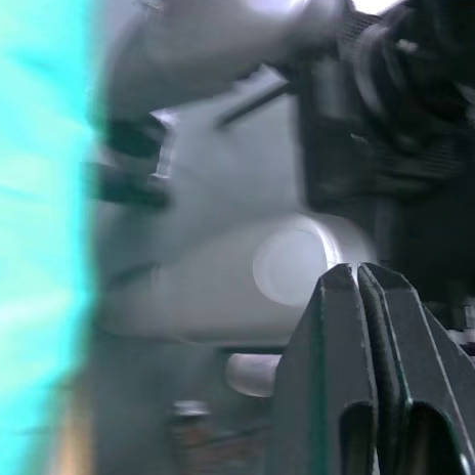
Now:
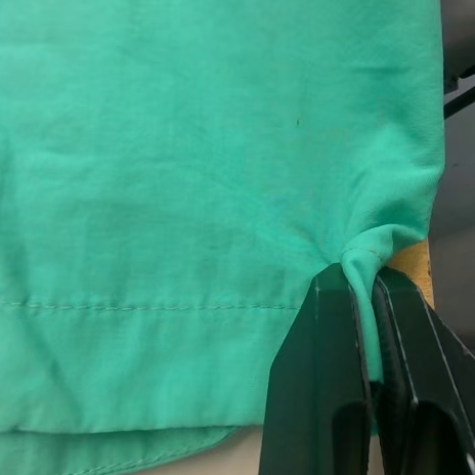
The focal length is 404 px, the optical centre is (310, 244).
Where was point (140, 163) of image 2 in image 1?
out of view
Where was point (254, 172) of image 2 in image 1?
out of view
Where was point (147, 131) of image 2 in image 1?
out of view
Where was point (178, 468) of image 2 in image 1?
out of view
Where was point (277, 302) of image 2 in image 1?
out of view
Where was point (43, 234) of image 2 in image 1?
out of view
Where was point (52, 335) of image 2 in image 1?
out of view
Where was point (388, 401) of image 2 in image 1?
on the gripper
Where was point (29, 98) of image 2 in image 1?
out of view
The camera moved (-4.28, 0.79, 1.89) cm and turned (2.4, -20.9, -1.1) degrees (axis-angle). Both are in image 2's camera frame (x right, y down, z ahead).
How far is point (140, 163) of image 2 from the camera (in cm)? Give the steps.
Match in image 1: out of view, so can't triangulate
Depth ≈ 9.6 cm
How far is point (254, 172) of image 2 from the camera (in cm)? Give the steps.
Match in image 1: out of view, so can't triangulate
Depth ≈ 10.3 cm
